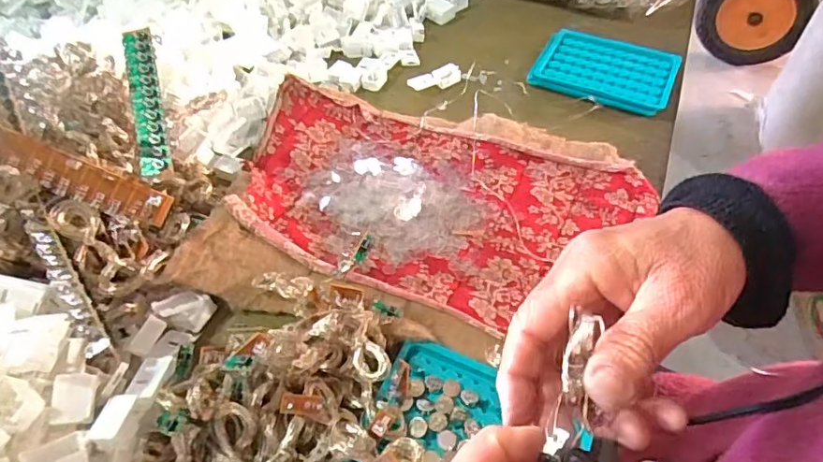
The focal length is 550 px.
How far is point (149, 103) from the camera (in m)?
0.402
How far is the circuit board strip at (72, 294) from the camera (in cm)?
31.8
